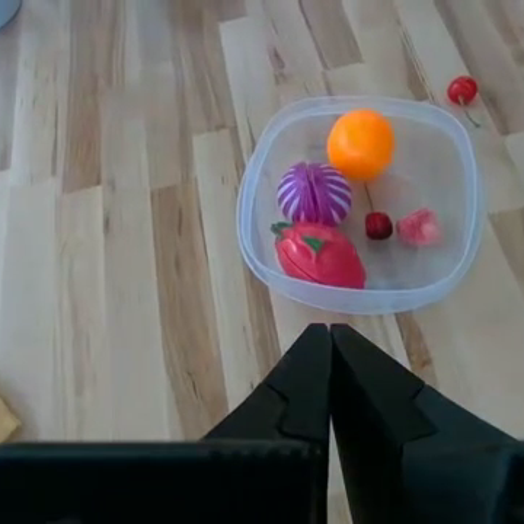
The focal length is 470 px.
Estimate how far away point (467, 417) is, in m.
0.064
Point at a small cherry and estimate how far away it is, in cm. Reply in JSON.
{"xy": [462, 88], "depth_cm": 40.7}
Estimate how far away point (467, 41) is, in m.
0.446
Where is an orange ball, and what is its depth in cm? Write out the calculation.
Position in the image: (363, 144)
Edges: (360, 109), (360, 181)
Size in the image = 181 − 109 = 72 px
Actual size ≈ 5.5 cm
Depth = focal length × actual size / size in the image = 470 × 5.5 / 72 = 35.9 cm
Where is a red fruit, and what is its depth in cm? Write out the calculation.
Position in the image: (316, 255)
Edges: (276, 247), (360, 260)
Size in the image = √((360 − 276)² + (260 − 247)²) = 85 px
Actual size ≈ 6.1 cm
Depth = focal length × actual size / size in the image = 470 × 6.1 / 85 = 33.7 cm
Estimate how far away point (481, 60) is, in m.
0.436
